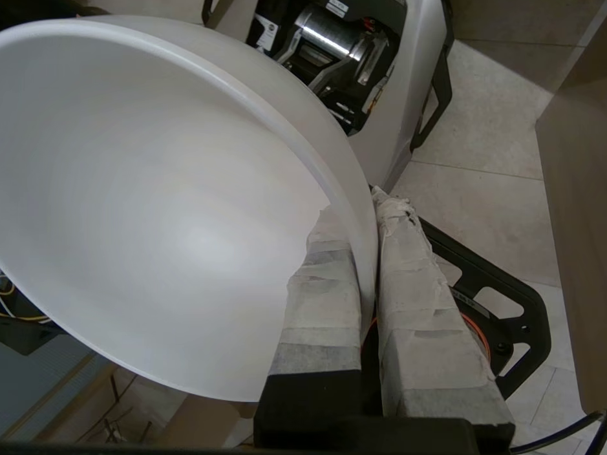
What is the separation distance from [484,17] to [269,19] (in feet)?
1.660

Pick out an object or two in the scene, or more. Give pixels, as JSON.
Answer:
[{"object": "bowl", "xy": [128, 209]}]

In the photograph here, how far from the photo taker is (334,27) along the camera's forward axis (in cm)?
91.0

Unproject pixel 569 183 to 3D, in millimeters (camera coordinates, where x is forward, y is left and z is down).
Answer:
(617, -410, -68)

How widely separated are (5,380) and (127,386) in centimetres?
63.8

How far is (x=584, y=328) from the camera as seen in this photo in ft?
1.331

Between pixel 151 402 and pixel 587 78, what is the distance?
2522 millimetres

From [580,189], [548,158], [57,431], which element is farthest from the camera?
[57,431]

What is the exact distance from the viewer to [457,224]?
1256 mm

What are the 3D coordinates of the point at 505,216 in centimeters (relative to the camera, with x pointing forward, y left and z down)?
(118.7, -59.1, -3.3)

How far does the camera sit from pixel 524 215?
3.823 feet

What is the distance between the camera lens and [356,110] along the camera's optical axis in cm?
97.8

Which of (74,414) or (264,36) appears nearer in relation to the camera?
(264,36)

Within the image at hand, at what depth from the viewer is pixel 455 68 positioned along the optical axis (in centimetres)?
104.2

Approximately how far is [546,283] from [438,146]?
553 mm

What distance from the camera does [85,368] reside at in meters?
2.203

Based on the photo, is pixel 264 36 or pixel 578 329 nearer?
pixel 578 329

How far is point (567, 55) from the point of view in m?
0.936
